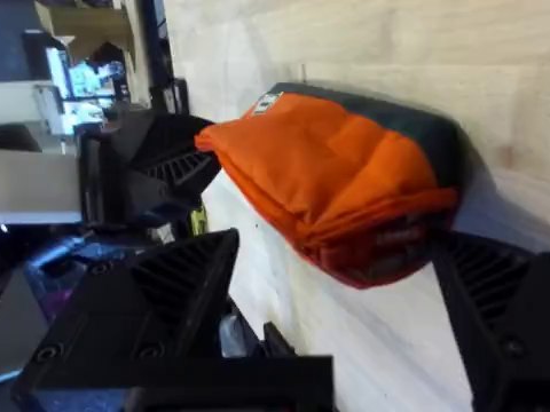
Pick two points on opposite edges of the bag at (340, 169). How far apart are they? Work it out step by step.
Real size ≈ 9.6 cm
Edges: (280, 230), (404, 106)
Size in pixels = √((404 − 280)² + (230 − 106)²) = 175 px
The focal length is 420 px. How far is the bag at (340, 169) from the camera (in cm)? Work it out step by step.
Distance from the camera = focal length × real size ÷ size in pixels = 420 × 9.6 ÷ 175 = 23.0 cm
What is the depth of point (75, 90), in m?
4.13
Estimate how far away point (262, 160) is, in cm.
22.8
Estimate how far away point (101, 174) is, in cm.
33.8
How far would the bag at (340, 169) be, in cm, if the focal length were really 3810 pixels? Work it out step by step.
Distance from the camera = focal length × real size ÷ size in pixels = 3810 × 9.6 ÷ 175 = 209.0 cm
